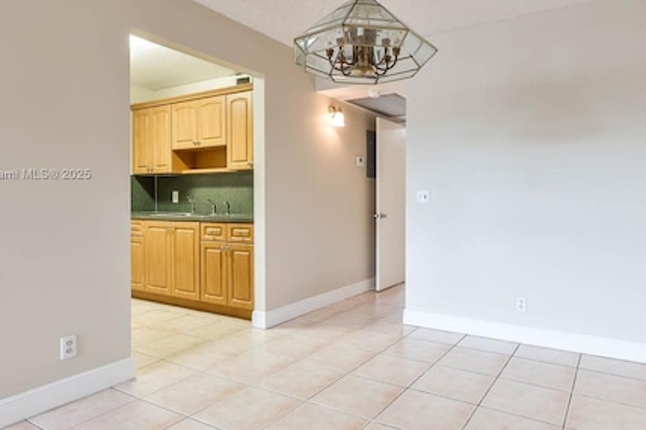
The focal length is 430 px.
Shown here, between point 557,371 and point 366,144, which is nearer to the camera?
point 557,371

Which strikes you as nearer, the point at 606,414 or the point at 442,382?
the point at 606,414

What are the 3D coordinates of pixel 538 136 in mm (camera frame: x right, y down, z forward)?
(1661, -604, 3085)

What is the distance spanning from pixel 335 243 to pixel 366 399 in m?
2.27

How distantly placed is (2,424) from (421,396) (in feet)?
6.97

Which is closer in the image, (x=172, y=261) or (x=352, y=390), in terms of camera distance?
(x=352, y=390)

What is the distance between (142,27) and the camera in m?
2.88

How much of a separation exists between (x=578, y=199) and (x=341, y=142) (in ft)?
8.34

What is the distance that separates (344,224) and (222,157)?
5.47ft

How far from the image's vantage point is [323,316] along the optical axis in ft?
13.9

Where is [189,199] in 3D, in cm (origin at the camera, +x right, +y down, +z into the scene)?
(-160, -21, 558)

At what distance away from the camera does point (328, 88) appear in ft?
14.1

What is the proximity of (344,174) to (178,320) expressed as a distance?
7.09 ft

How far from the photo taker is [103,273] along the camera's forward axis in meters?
2.82

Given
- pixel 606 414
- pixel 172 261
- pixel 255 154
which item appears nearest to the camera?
pixel 606 414

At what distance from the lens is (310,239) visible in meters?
4.34

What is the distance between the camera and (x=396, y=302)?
464 cm

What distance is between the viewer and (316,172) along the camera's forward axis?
4401 mm

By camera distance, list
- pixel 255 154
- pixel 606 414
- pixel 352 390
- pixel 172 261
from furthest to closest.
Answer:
pixel 172 261 > pixel 255 154 > pixel 352 390 > pixel 606 414

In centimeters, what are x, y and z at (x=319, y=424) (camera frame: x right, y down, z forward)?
(0, 104, 229)

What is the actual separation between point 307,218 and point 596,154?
2600 millimetres

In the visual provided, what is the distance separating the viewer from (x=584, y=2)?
2812mm

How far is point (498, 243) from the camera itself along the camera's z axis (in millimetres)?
3329
